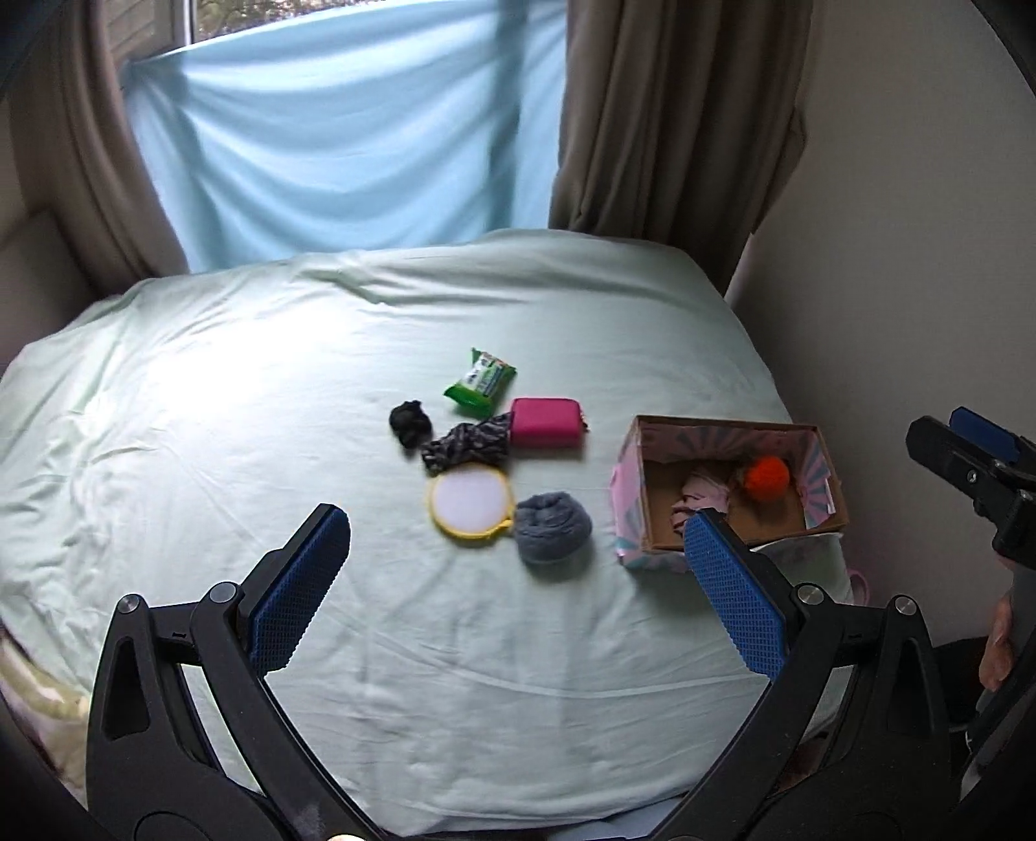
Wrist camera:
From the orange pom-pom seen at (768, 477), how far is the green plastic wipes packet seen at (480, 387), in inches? 16.3 inches.
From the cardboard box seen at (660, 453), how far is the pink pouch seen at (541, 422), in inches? 6.4 inches.
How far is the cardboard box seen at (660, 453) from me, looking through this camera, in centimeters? 49.0 centimeters.
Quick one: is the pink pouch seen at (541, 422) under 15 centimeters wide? Yes.
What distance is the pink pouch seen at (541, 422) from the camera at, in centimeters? 52.1 centimeters.
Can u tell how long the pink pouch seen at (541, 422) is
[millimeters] 95 millimeters.
